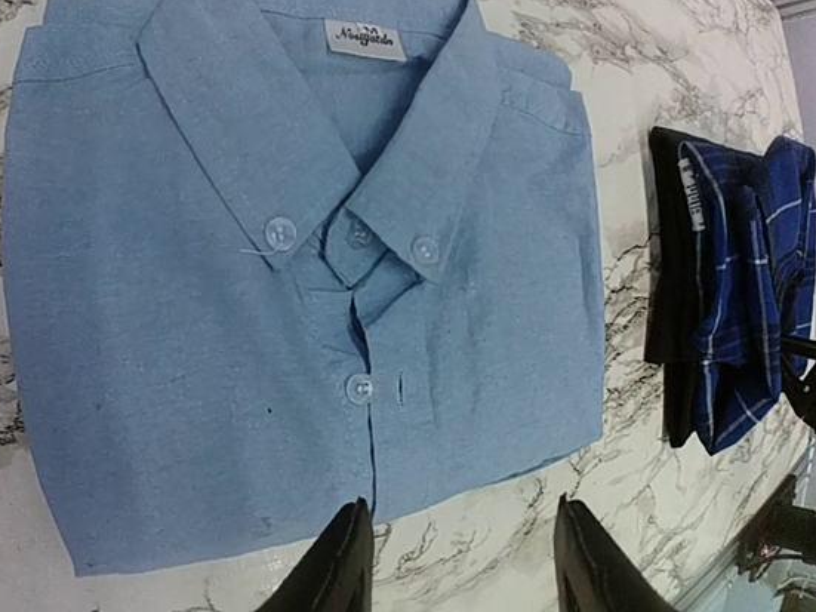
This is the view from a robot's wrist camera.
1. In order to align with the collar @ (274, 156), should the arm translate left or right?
Left for the collar @ (274, 156).
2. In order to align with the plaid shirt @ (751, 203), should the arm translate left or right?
Right for the plaid shirt @ (751, 203).
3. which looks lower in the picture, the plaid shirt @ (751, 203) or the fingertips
In the picture, the fingertips appear lower than the plaid shirt @ (751, 203).
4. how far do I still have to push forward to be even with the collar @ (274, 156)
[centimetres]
Something like 9.7 cm.
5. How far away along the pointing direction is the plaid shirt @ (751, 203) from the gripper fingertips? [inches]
8.7 in ahead.
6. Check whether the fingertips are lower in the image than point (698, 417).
Yes.
